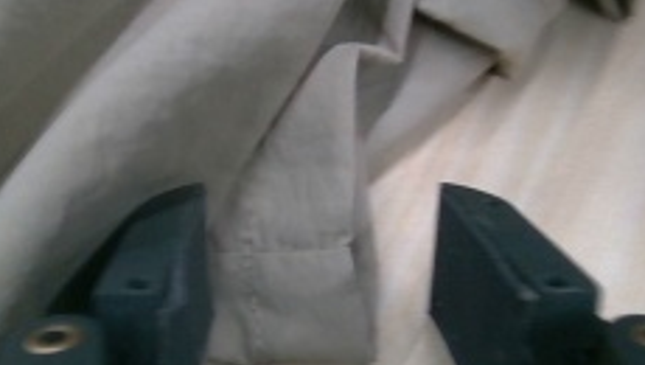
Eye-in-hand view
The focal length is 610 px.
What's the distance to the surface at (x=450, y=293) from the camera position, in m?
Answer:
approximately 0.095m
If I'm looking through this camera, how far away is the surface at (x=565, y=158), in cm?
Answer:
approximately 14.7cm
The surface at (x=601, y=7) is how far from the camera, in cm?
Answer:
approximately 17.7cm
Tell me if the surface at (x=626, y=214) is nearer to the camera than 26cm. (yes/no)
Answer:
yes
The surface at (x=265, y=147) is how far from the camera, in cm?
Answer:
approximately 9.7cm
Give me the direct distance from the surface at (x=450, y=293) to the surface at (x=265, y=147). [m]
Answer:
approximately 0.036m
